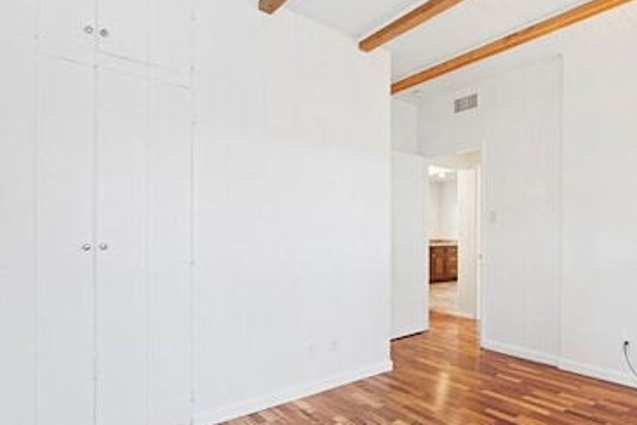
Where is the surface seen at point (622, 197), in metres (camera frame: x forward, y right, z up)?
(3.14, 2.70, 0.13)

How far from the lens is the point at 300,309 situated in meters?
3.33

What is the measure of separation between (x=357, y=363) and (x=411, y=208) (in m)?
2.17

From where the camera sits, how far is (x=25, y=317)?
7.81 ft

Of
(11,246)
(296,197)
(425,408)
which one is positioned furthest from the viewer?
(296,197)

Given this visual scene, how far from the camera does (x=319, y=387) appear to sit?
10.9ft

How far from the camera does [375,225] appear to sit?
12.6ft

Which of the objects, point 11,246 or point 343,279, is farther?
point 343,279

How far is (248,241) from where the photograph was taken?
3111 mm

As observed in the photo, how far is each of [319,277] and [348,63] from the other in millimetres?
1947

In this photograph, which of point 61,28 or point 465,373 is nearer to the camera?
point 61,28

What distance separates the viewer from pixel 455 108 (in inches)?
191

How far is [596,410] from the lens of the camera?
2600 millimetres

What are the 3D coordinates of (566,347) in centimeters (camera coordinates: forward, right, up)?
(345, 242, -131)

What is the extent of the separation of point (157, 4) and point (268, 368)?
2.62m

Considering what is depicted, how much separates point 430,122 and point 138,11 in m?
3.57

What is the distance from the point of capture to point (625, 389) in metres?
2.92

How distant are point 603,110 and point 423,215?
2318mm

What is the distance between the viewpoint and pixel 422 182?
5116 millimetres

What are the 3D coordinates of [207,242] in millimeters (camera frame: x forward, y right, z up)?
(2941, -714, -229)

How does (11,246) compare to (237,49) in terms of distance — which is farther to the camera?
(237,49)

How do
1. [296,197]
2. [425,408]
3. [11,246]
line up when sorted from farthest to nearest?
[296,197] → [425,408] → [11,246]

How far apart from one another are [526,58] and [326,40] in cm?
203
